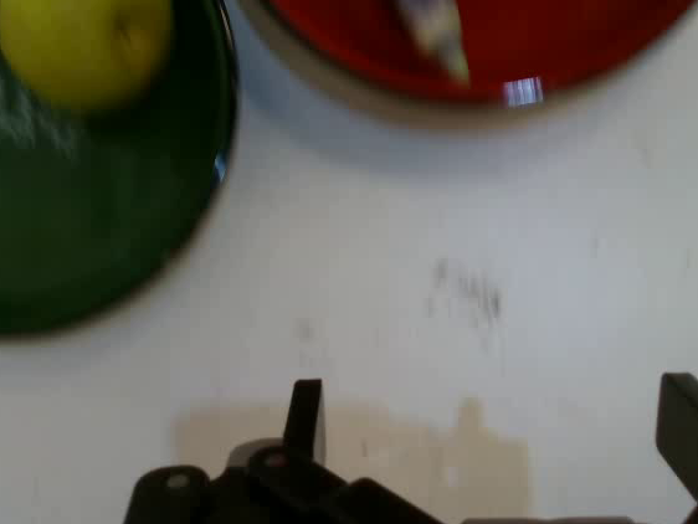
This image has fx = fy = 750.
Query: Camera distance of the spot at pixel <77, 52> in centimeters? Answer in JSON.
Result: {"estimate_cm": 31.7}
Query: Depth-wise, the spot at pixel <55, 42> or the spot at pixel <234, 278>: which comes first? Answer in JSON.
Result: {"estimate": "spot at pixel <55, 42>"}
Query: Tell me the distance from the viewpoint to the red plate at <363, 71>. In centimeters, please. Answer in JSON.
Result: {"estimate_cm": 33.0}
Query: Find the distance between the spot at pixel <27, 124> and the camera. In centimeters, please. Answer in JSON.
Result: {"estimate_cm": 37.7}
